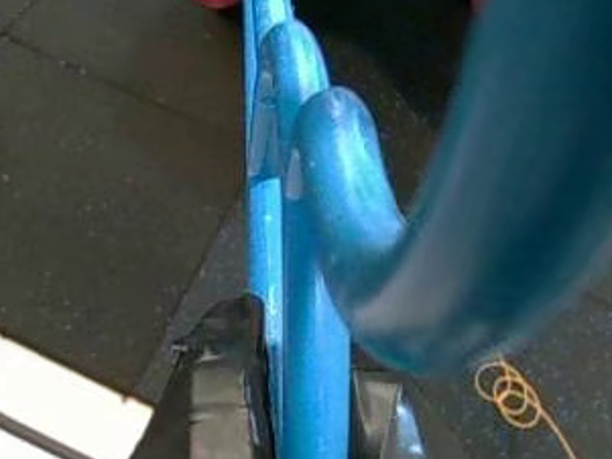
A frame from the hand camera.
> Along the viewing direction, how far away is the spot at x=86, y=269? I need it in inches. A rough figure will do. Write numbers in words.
Forty inches
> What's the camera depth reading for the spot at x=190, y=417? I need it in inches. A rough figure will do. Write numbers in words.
Three inches
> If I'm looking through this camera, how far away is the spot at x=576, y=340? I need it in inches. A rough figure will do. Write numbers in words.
Forty-six inches
